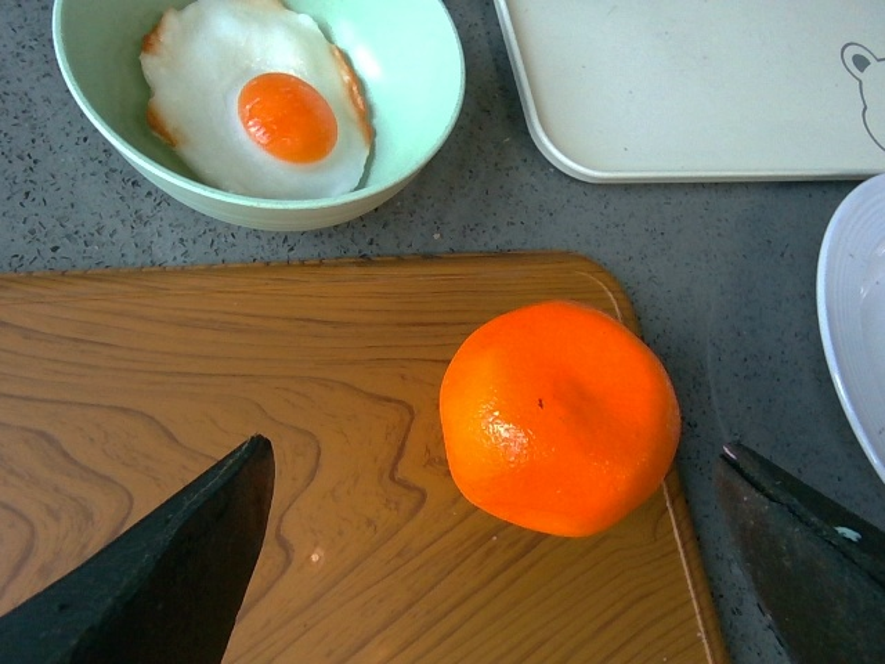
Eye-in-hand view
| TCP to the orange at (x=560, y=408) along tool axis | 4.2 cm |
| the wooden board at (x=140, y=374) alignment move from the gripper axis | 10.7 cm left / 2.9 cm down |
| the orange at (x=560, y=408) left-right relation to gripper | right |
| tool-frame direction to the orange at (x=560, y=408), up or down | down |
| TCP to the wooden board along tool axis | 7.1 cm |
